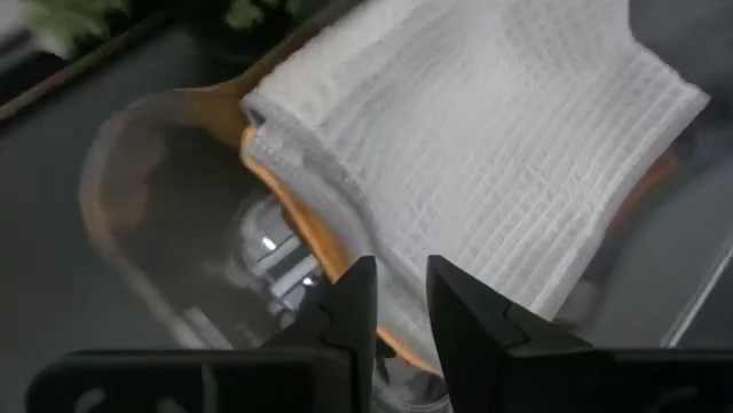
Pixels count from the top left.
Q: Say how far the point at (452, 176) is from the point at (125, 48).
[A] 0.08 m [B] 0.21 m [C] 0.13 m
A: B
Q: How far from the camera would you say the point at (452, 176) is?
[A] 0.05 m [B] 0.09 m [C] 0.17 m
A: C
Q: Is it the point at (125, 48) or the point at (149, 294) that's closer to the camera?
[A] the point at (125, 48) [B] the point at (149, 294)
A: B
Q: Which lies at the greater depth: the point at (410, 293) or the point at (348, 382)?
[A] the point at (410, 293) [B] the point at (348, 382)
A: A
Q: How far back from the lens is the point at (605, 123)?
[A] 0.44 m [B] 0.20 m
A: B
